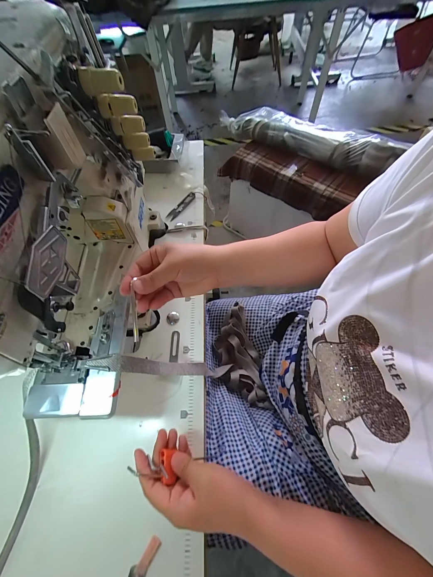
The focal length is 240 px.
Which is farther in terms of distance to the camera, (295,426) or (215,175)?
(215,175)

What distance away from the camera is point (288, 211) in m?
1.137

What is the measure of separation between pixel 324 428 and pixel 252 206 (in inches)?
45.74

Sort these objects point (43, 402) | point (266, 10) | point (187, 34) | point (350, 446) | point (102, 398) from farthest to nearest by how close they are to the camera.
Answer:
point (266, 10)
point (187, 34)
point (102, 398)
point (43, 402)
point (350, 446)

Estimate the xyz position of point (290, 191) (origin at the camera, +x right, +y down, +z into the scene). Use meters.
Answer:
(0.331, -0.437, 1.069)

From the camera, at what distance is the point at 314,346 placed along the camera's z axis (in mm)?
280

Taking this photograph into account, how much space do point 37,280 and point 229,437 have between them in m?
0.424

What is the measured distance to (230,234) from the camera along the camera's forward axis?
56.80 inches

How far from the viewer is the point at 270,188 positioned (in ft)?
3.668

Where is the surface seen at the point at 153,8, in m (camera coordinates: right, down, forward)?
(-0.287, -1.285, 1.094)

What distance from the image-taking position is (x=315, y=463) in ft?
1.304

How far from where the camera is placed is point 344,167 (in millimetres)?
1005

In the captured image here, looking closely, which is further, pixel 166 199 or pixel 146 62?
pixel 146 62

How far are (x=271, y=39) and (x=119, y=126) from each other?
2553 millimetres

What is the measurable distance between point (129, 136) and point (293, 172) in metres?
0.940

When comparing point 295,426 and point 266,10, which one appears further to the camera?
point 266,10

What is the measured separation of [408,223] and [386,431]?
178 millimetres

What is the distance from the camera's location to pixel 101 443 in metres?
0.352

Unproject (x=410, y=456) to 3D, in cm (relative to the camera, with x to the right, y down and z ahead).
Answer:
(14.6, 12.7, 18.0)

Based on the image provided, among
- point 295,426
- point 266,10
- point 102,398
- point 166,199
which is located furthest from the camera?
point 266,10

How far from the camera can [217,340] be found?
0.634 metres

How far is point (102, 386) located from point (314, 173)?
112.8 cm

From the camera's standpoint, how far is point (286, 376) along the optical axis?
0.429 metres
